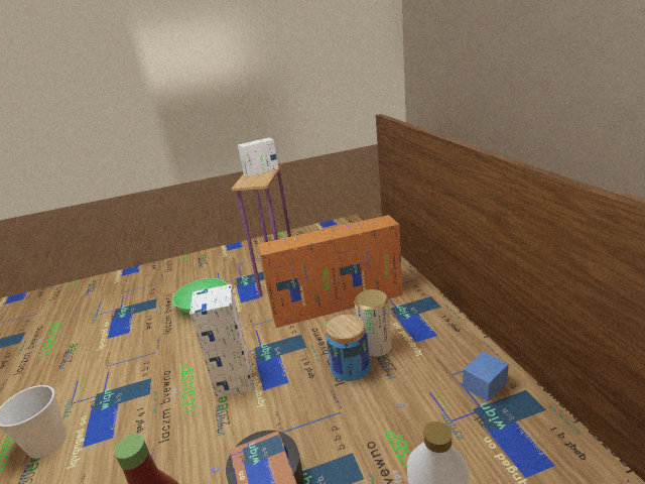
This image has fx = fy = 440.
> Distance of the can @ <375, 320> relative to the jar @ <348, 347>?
roughly 0.082 meters
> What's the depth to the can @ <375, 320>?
The depth is 0.823 meters.
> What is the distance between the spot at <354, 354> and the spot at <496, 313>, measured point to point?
I'd say 0.414 meters.
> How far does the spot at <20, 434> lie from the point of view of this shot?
Somewhere near 0.706 meters.
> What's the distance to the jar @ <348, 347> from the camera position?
The jar @ <348, 347> sits about 0.776 meters away.
